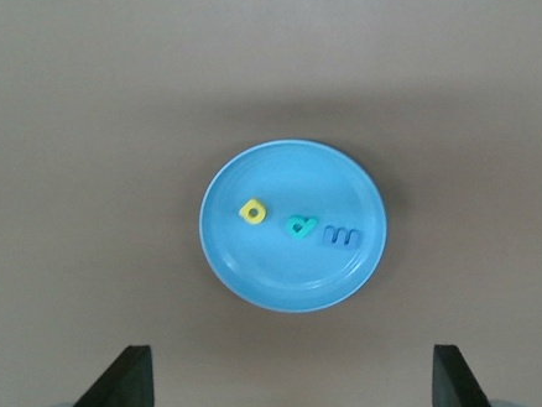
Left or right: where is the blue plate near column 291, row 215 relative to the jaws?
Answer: left
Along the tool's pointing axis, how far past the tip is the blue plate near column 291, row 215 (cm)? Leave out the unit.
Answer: 36.0
